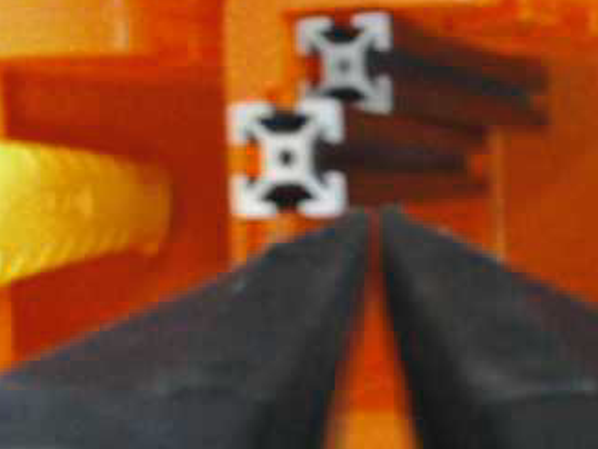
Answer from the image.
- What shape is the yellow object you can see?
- Roughly cylindrical
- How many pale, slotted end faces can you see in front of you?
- Two
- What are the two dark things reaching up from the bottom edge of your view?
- Your gripper's fingers
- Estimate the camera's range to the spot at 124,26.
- 29.5 centimetres.
